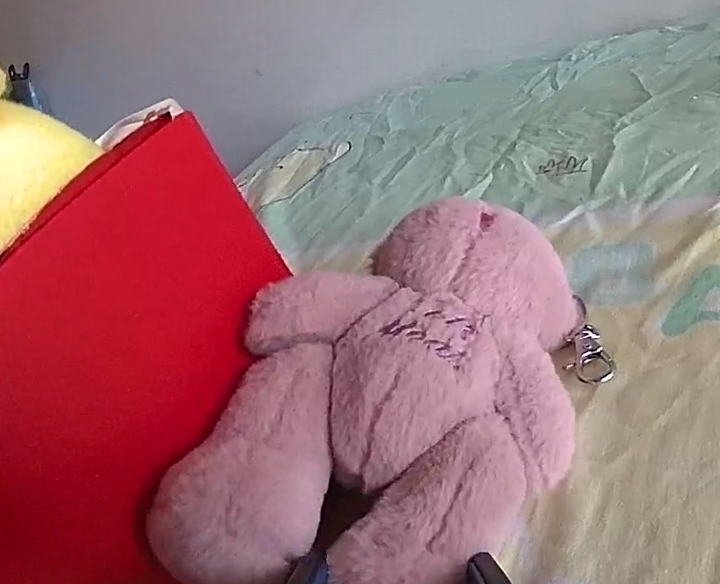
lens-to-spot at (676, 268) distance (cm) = 22.0
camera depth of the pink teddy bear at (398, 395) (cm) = 16.1
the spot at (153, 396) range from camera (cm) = 16.2
